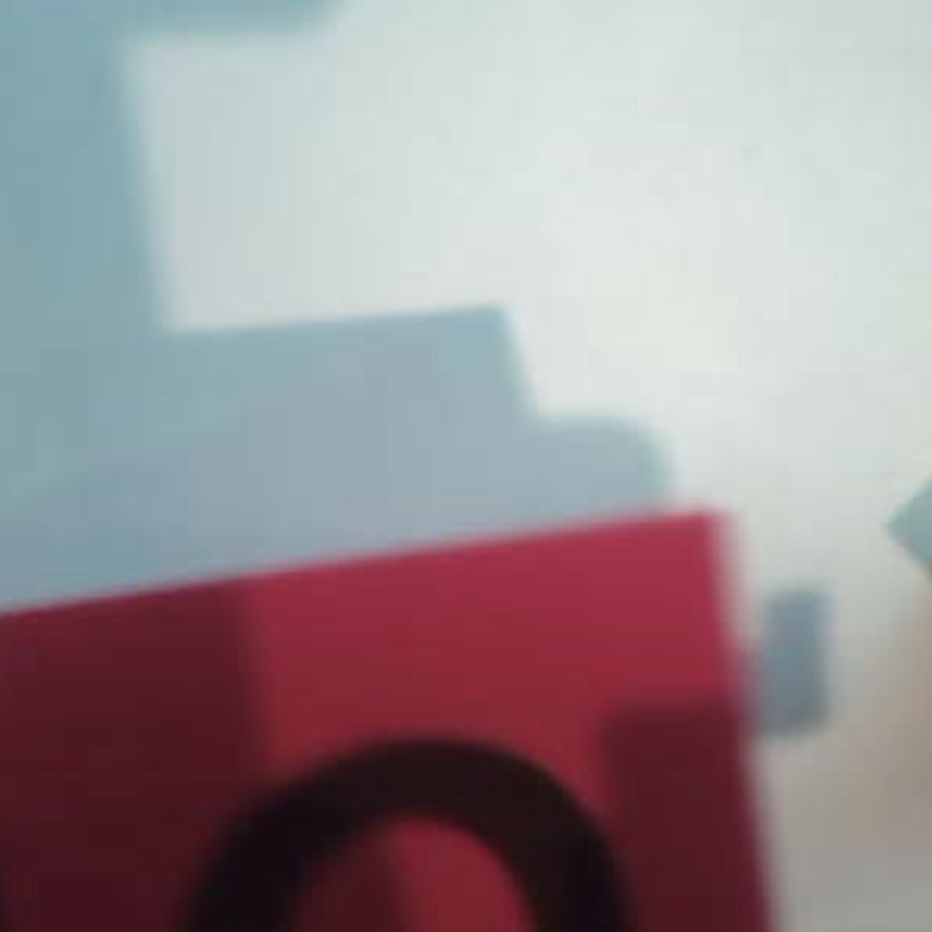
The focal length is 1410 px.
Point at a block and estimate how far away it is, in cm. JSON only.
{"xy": [376, 845], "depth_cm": 9.3}
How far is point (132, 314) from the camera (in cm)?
15.3
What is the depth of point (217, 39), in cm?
14.7
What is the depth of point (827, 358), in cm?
16.5
